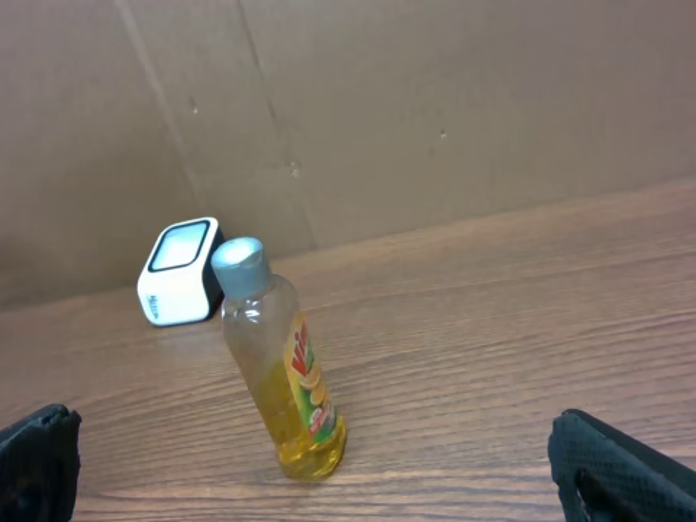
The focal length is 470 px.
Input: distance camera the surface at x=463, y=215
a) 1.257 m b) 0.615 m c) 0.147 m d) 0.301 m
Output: b
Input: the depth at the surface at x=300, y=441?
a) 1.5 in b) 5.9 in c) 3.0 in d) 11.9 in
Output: d
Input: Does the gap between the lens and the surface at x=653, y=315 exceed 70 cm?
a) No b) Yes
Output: a
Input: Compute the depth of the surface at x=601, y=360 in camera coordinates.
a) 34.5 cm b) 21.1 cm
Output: a
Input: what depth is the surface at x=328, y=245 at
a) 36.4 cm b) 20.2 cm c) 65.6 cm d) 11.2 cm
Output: c
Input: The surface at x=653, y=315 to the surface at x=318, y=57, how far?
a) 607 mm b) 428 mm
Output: b
